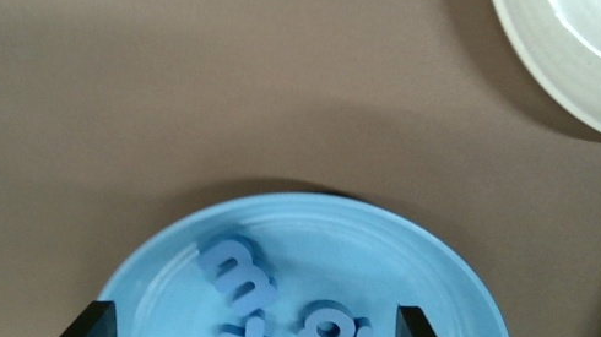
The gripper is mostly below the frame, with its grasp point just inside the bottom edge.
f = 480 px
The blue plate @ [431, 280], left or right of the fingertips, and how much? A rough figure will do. 0.08 meters right
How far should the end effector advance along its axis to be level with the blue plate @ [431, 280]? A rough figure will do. 0.05 meters
